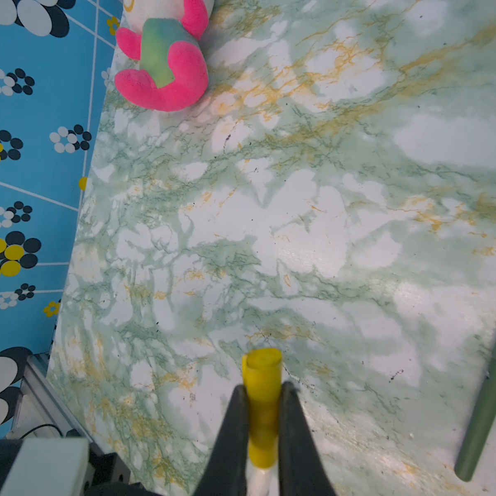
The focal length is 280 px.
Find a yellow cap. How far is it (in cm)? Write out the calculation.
Location: (262, 362)
Edge pixels: (262, 349), (262, 468)
Size in the image = 468 - 349 = 119 px
Physical size ~ 4.0 cm
Depth = focal length * physical size / size in the image = 280 * 4.0 / 119 = 9.4 cm
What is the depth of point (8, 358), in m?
0.546
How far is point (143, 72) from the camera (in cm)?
33.1
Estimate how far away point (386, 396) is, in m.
0.221
